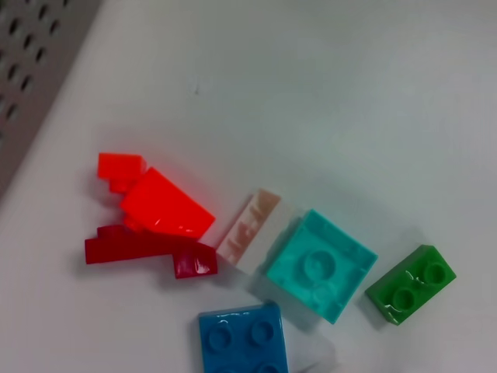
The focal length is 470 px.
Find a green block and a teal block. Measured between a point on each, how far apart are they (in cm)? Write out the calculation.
Green block: pixel (411, 284), depth ≈ 18.6 cm
Teal block: pixel (322, 265), depth ≈ 18.4 cm
Offset in the image plane ≈ 3.6 cm
Depth offset = 18.6 - 18.4 = 0.2 cm
Distance = √(offset in the image plane² + depth offset²) = √(3.6² + 0.2²) = 3.6 cm
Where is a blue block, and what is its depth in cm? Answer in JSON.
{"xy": [242, 339], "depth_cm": 17.8}
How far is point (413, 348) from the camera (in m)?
0.19
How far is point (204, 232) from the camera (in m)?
0.18
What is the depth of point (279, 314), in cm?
18.1
